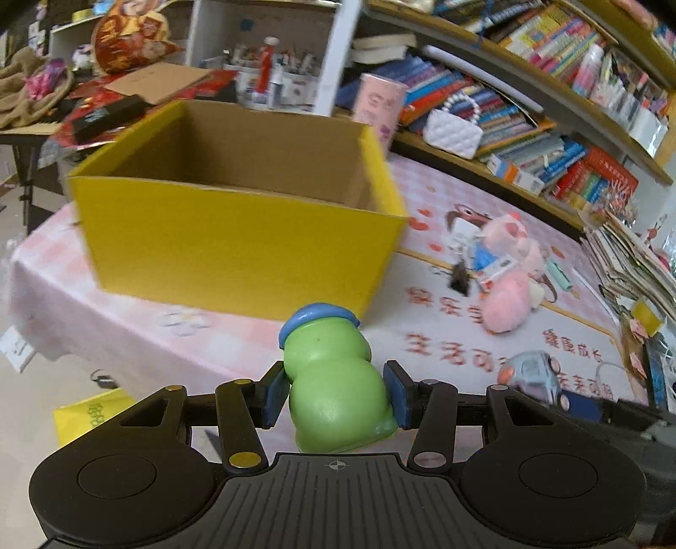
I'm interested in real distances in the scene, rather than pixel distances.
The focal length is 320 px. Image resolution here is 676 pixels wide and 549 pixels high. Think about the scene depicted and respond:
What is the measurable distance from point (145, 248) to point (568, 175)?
3.027 feet

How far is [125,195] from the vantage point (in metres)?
0.17

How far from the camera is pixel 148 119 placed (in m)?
0.24

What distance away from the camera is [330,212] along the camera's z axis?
0.19 meters

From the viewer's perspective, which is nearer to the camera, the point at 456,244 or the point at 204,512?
the point at 204,512

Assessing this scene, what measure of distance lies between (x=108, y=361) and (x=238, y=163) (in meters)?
0.30

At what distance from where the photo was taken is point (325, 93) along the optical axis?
594mm

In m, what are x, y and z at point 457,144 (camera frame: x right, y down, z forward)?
(0.269, -0.336, 0.626)

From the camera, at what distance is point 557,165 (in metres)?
0.64

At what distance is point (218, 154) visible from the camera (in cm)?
37.0

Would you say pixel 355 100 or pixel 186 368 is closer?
pixel 186 368

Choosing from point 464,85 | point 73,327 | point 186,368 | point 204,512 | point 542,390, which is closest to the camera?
point 204,512

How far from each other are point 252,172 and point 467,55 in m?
0.60

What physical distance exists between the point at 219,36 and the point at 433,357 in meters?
1.01

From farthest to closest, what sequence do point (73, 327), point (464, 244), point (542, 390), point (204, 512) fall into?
point (464, 244) > point (73, 327) > point (542, 390) > point (204, 512)

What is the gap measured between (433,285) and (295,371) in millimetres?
260

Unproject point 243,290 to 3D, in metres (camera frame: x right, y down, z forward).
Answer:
(-0.074, -0.001, 0.237)

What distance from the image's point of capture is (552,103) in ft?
1.91

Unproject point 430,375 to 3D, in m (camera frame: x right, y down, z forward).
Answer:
(0.082, 0.074, 0.267)

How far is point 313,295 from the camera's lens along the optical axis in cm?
24.4

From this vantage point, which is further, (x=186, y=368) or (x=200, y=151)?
(x=200, y=151)

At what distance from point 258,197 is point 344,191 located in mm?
268

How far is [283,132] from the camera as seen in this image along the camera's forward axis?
1.189 feet
